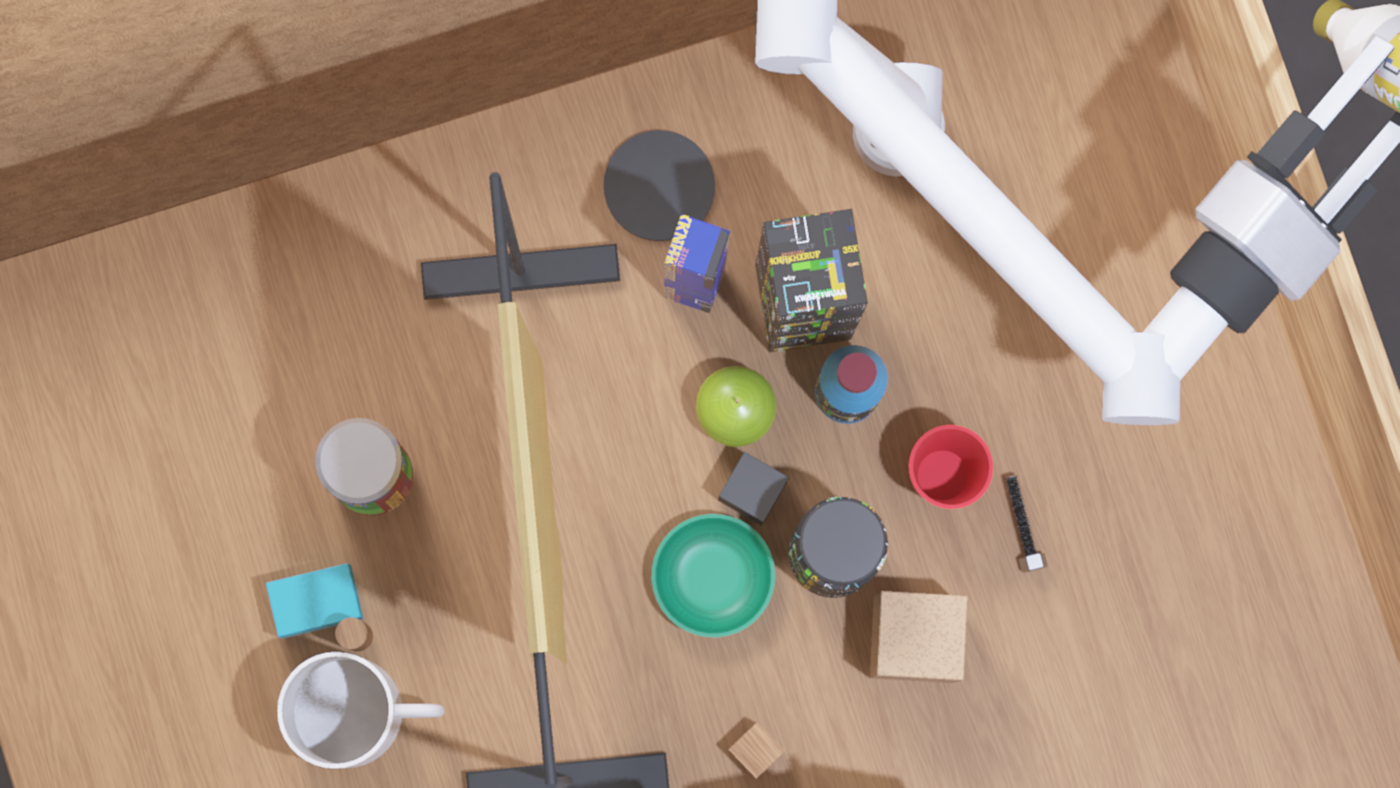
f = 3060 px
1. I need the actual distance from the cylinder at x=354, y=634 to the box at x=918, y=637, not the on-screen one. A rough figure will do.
0.4 metres.
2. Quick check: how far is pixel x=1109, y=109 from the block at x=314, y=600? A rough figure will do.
0.8 metres.
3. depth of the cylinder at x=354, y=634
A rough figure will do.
2.4 metres.
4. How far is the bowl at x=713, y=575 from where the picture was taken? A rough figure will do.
2.5 metres.
